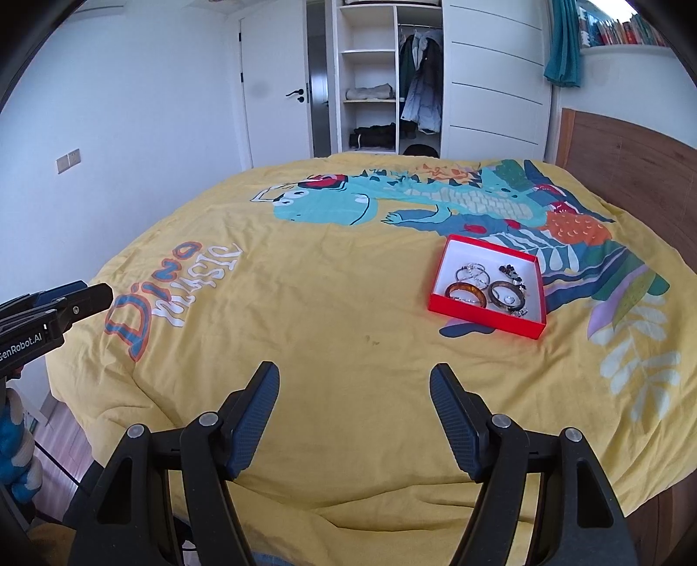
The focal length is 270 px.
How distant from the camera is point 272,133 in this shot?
6.338 feet

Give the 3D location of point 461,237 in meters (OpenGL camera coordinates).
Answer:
(0.229, 0.129, -0.540)

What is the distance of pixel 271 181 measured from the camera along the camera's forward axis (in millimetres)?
1045

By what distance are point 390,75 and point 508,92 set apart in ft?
3.012

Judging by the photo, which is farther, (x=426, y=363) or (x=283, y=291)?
(x=283, y=291)

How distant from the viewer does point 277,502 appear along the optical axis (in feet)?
0.748

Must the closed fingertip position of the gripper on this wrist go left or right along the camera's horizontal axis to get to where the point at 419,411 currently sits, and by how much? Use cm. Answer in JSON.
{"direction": "right", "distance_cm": 7.6}

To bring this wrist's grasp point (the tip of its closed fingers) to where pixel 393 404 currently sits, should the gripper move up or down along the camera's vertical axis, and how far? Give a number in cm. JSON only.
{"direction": "down", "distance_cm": 9.3}

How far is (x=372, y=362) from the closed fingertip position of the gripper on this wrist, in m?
0.235

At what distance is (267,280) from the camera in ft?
1.681

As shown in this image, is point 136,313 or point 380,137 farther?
point 380,137

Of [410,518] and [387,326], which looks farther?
[387,326]

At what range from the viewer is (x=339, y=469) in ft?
0.819

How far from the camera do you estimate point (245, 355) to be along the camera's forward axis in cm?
36.4

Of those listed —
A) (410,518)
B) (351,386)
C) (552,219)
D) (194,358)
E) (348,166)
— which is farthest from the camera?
(348,166)

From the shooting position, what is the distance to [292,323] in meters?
0.418

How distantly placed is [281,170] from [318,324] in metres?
1.099

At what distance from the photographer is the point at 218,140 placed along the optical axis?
1872 millimetres

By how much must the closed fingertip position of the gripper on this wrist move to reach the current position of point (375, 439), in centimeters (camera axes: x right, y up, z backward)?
(2.2, -12.4, -14.5)

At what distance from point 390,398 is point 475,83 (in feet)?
5.836

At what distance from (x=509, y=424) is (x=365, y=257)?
0.503m

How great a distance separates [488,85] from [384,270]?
1.571 m

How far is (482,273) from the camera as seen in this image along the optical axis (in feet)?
1.639

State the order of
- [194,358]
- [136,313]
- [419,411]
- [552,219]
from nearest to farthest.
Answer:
[419,411] → [194,358] → [136,313] → [552,219]

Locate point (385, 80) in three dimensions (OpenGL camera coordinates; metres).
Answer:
(0.239, 1.678, -1.570)

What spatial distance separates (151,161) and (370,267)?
6.009ft

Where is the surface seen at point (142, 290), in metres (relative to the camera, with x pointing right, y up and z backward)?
(-0.499, 0.016, -0.486)
